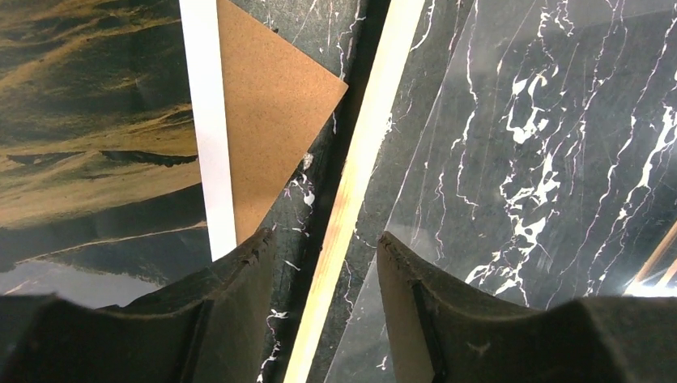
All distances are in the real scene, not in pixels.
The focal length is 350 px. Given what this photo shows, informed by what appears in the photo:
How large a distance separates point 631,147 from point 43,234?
13.85 inches

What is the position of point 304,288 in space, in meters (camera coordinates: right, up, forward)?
(-0.021, -0.059, 0.211)

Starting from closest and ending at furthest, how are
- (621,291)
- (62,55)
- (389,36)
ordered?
(62,55) → (389,36) → (621,291)

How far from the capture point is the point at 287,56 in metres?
0.145

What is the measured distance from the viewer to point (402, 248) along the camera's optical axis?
11.9 centimetres

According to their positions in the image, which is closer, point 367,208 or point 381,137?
point 381,137

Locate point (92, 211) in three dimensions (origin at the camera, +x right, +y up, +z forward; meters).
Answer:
(-0.106, -0.009, 0.148)

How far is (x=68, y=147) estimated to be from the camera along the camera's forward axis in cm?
13.4

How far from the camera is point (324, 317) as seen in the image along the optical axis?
216mm

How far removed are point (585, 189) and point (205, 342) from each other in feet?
0.910

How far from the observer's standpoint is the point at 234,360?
86 millimetres

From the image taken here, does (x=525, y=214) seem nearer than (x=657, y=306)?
No

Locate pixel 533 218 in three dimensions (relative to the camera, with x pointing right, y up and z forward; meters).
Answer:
(0.137, -0.019, 0.248)

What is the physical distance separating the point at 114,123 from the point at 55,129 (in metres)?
0.021

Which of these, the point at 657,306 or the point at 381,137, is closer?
the point at 657,306

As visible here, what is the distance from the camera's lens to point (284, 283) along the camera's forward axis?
0.205 metres

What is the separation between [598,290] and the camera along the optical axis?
1.061ft

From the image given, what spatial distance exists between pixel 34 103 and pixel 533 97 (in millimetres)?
236

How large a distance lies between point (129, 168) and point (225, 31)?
2.72 inches

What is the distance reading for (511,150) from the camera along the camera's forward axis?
214mm

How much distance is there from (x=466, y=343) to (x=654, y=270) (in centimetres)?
40.6

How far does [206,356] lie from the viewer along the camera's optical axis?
6.6 cm

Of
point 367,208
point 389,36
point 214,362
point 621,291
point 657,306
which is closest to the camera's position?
point 657,306
